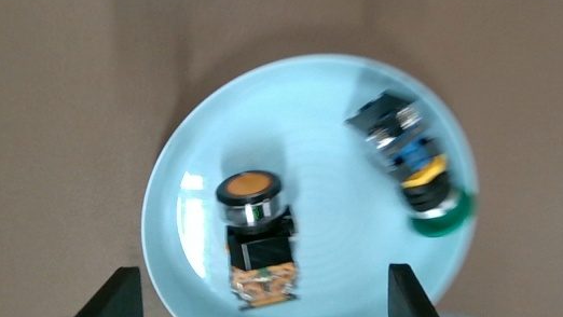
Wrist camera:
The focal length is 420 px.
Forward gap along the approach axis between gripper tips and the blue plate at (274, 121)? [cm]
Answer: Close to 7cm.
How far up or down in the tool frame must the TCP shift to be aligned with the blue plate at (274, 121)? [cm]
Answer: Shift 5cm up.
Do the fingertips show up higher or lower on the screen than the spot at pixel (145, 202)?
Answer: In the picture, the fingertips appear lower than the spot at pixel (145, 202).
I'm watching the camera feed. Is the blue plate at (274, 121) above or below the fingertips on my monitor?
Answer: The blue plate at (274, 121) appears above the fingertips in the image.
